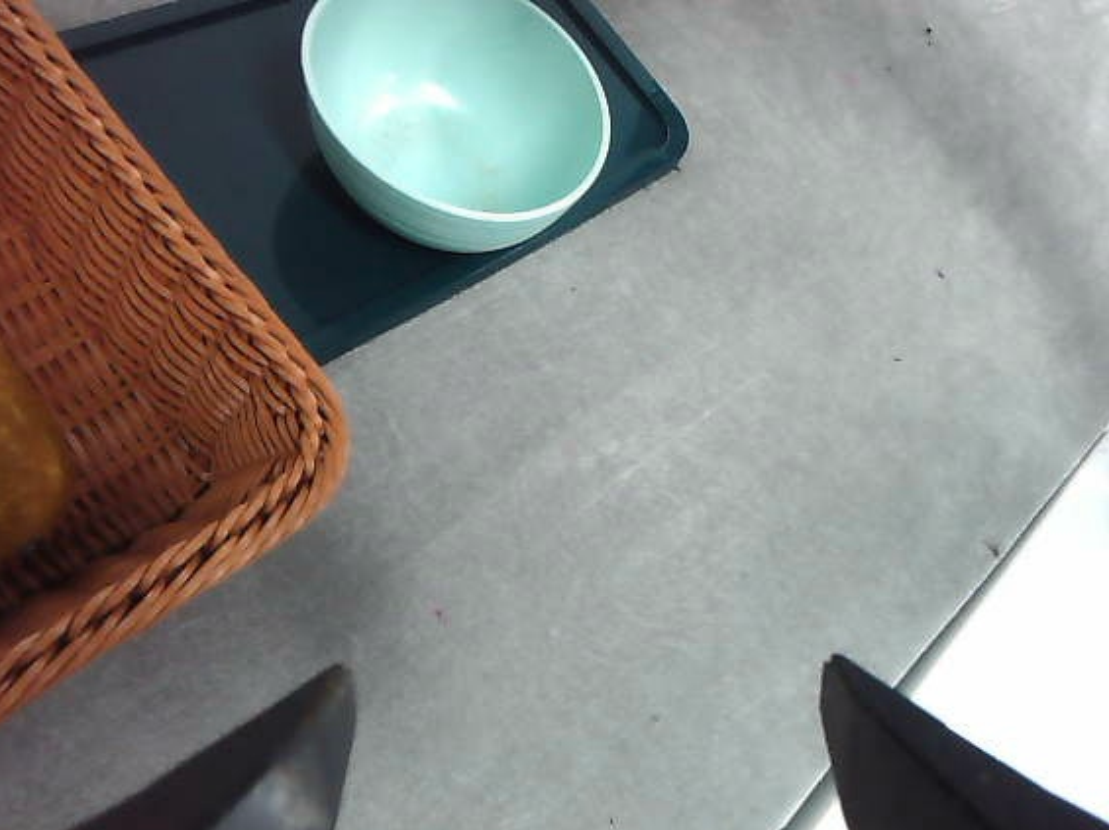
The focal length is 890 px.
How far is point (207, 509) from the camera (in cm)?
27.5
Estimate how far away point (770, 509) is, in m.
0.400
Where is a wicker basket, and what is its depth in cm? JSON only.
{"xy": [205, 426], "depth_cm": 29.8}
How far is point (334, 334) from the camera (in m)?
0.348
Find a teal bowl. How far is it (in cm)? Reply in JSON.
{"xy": [462, 118], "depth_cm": 40.1}
